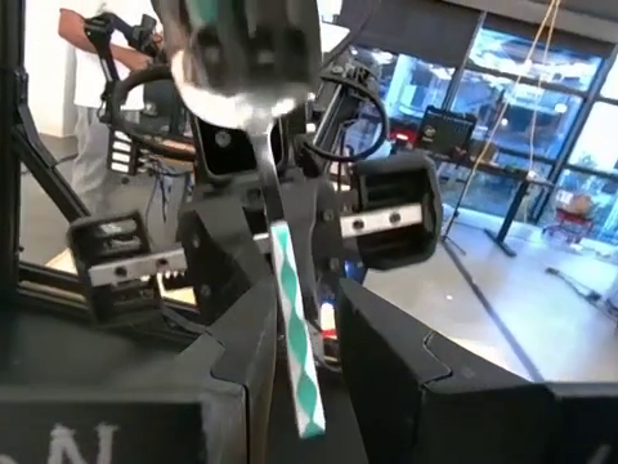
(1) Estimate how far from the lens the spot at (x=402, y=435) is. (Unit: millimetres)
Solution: 68 millimetres.
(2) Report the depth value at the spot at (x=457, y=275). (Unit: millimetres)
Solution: 3415 millimetres.
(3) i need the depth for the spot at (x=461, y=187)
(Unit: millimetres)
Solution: 4433 millimetres.
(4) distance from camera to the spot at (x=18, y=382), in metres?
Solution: 0.419 metres.
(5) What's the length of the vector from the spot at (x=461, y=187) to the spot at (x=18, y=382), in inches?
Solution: 175.9 inches.
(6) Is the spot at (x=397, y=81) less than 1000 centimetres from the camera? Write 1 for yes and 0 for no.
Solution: 1
